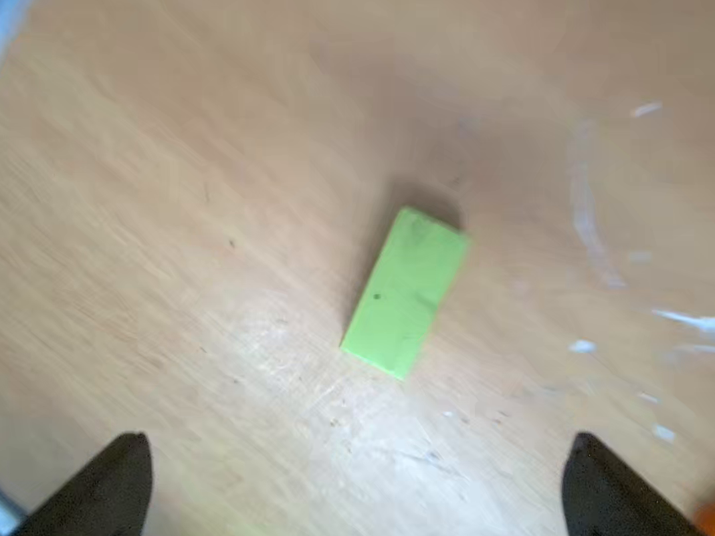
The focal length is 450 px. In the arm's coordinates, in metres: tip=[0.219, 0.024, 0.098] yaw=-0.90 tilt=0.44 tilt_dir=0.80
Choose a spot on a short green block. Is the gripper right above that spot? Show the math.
Short green block: at (406, 295)
Where the gripper would land: (357, 331)
Error right in the image: about 0.020 m
Error up in the image: about 0.014 m
Image right, in the arm's axes = (cos(yaw), sin(yaw)) = (cos(-0.90), sin(-0.90)) = (0.622, -0.783)
Image up, in the arm's axes = (-sin(yaw), cos(yaw)) = (0.783, 0.622)
Move = error right * image right + error up * image up = 0.020 * (0.622, -0.783) + 0.014 * (0.783, 0.622) = (0.023, -0.007) m
Target = tip + move = (0.219, 0.024) + (0.023, -0.007) = (0.242, 0.017) m
Length of the move = sqrt(0.023^2 + (-0.007)^2) = 0.024 m
Lined up (within 0.02 m)? 0.024 >= 0.02, so no
